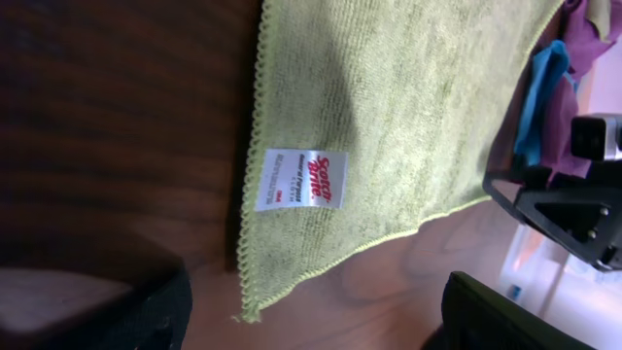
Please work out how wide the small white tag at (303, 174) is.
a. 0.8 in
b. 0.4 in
a
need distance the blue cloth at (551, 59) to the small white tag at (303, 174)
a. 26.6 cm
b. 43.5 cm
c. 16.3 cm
b
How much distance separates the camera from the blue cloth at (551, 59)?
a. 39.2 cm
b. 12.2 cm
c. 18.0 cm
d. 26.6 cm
a
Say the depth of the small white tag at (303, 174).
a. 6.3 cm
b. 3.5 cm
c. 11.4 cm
c
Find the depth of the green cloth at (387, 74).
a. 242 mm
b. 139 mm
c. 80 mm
b
